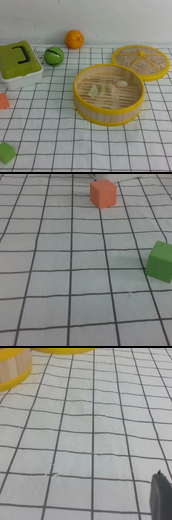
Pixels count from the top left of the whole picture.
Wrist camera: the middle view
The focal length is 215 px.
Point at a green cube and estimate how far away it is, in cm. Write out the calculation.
Location: (163, 261)
Edge pixels: (156, 278), (168, 243)
Size in pixels = sqrt((168 - 156)^2 + (278 - 243)^2) = 37 px
Physical size ≈ 4.8 cm
Depth = focal length * physical size / size in pixels = 215 * 4.8 / 37 = 27.9 cm
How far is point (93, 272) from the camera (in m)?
0.28
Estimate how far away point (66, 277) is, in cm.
27.4
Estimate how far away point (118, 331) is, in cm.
22.5
